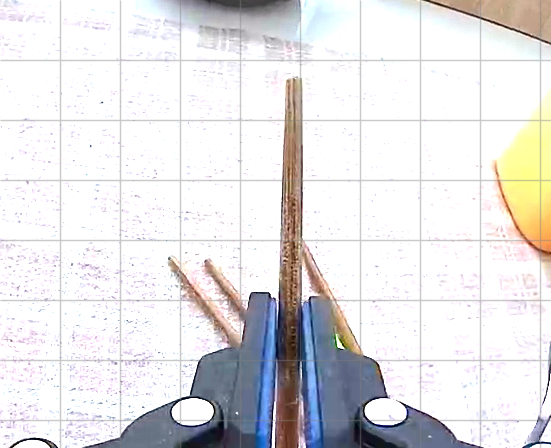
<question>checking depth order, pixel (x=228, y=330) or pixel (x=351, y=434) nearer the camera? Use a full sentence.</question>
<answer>The nearer to the camera, of pixel (x=228, y=330) and pixel (x=351, y=434), is pixel (x=351, y=434).</answer>
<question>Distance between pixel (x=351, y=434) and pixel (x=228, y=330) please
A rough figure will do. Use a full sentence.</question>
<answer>Measured point to point, pixel (x=351, y=434) and pixel (x=228, y=330) are 16 centimeters apart.</answer>
